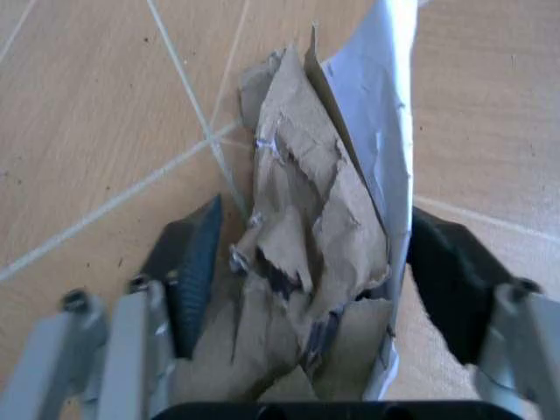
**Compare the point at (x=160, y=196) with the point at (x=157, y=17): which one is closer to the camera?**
point at (x=160, y=196)

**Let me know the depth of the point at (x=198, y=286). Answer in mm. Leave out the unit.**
96

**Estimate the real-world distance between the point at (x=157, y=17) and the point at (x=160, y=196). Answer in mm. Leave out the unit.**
107

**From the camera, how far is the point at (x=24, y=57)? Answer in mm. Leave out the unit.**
192

